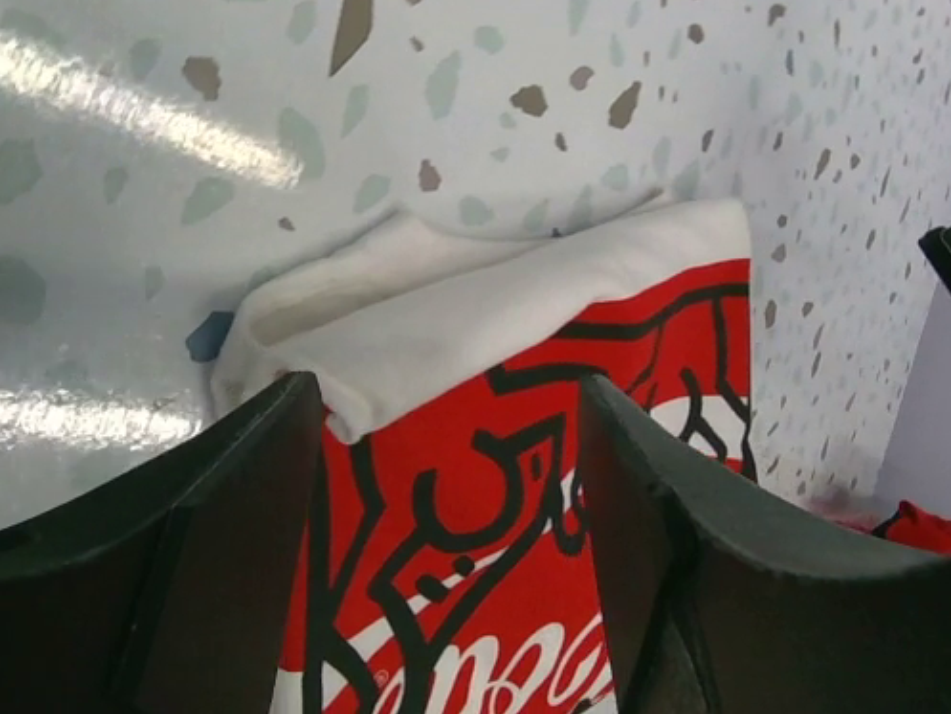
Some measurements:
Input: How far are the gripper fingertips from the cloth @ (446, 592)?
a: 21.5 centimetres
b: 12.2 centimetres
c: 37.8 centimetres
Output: b
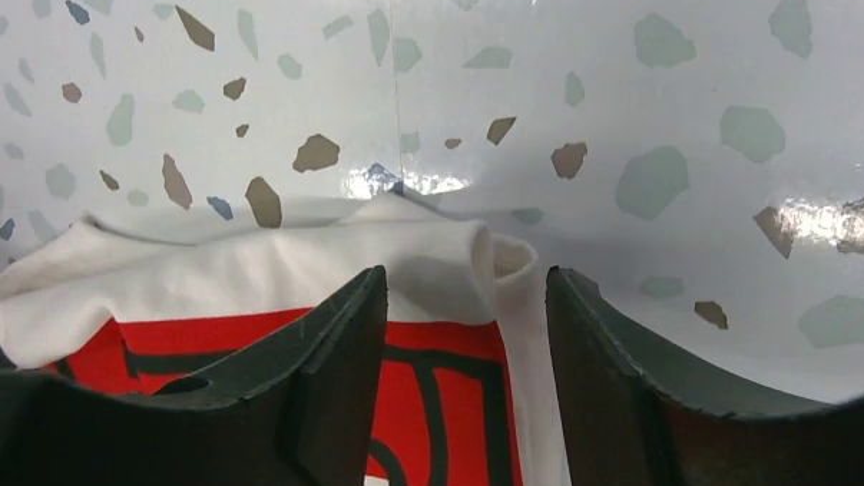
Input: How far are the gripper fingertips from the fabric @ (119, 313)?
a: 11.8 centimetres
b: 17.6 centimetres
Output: a
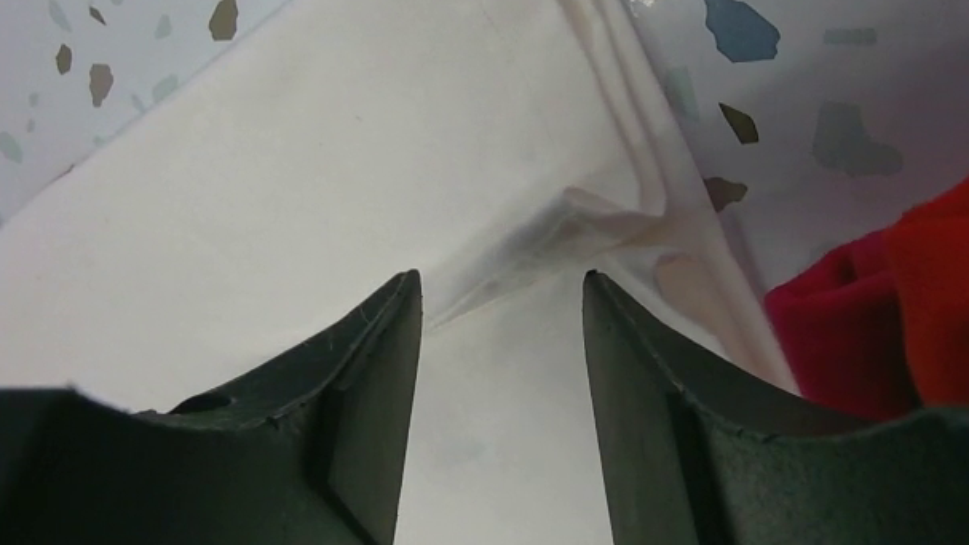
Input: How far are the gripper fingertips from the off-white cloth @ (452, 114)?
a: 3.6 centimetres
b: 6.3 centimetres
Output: b
